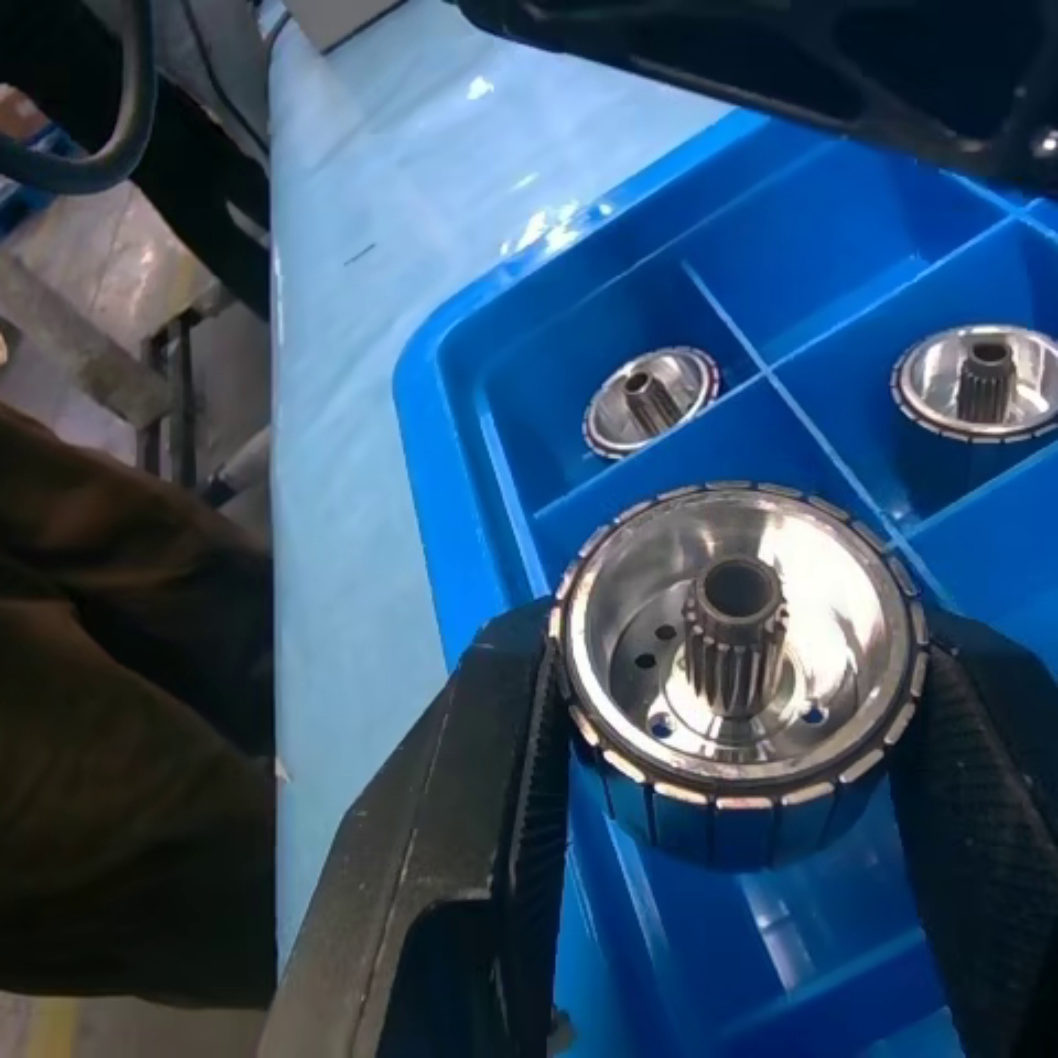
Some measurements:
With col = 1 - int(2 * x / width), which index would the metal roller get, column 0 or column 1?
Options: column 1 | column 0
column 0
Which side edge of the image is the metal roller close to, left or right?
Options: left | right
right
